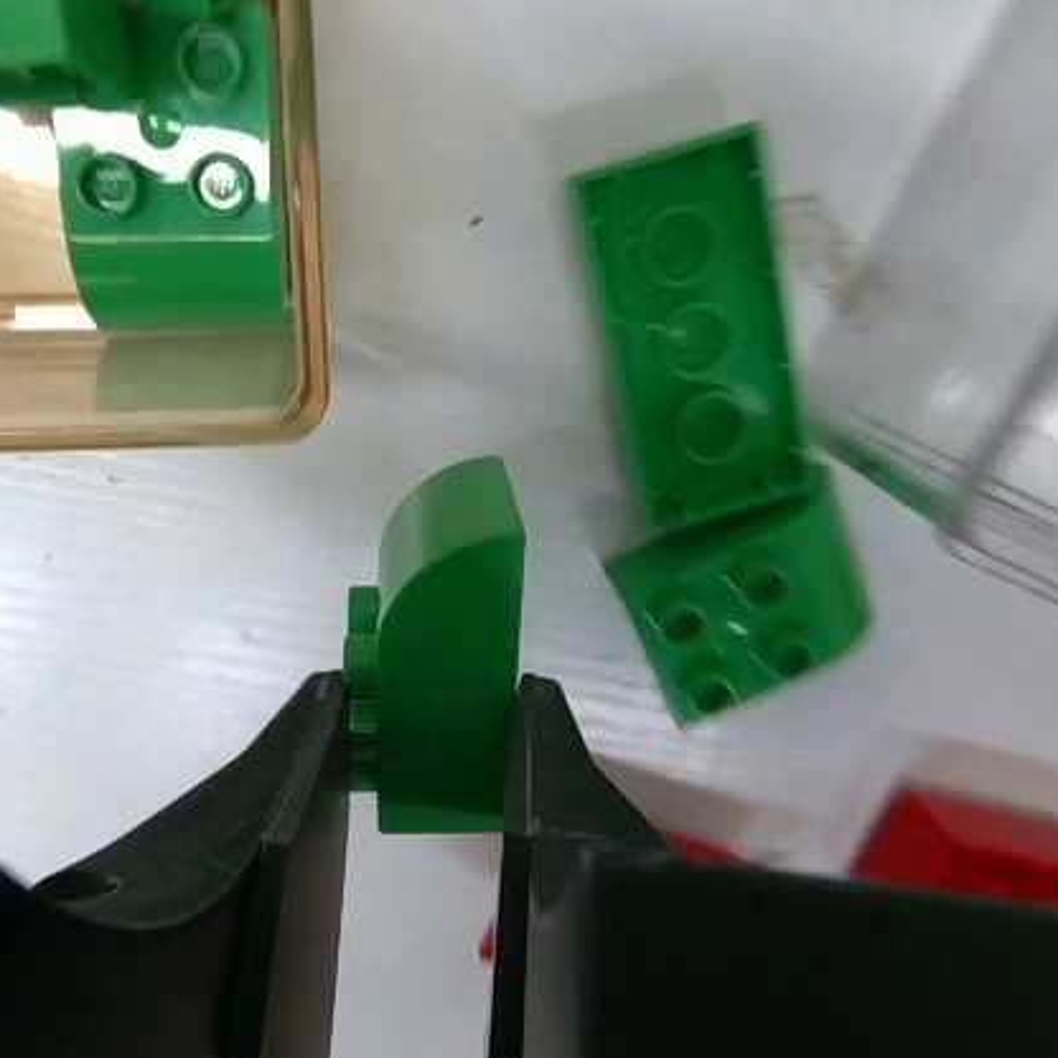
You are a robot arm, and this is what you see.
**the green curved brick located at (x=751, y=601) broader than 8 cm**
no

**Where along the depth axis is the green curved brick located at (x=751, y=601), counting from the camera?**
18.3 cm

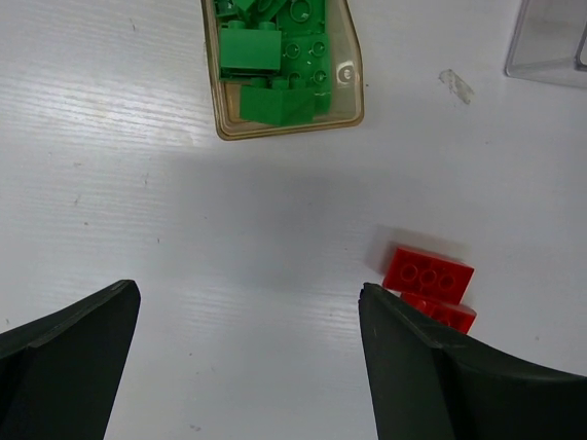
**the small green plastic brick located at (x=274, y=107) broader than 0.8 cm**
yes

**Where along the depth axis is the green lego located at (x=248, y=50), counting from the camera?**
21.1 cm

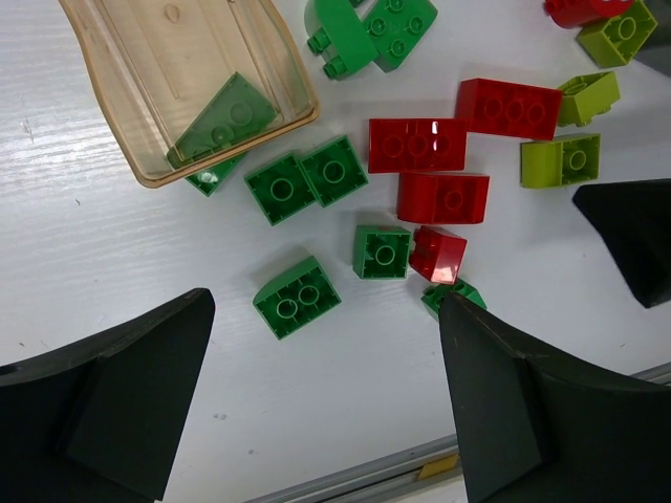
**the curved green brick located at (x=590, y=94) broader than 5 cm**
no

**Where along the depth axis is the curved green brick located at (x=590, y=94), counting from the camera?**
25.9 cm

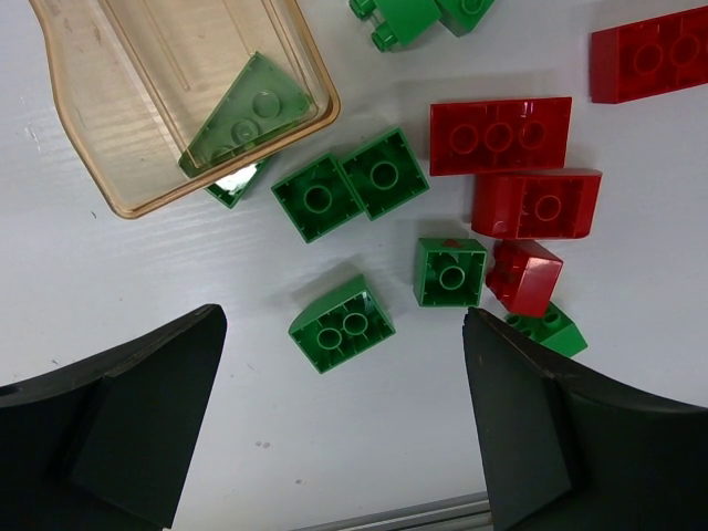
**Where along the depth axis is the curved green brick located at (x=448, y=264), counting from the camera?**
21.9 cm

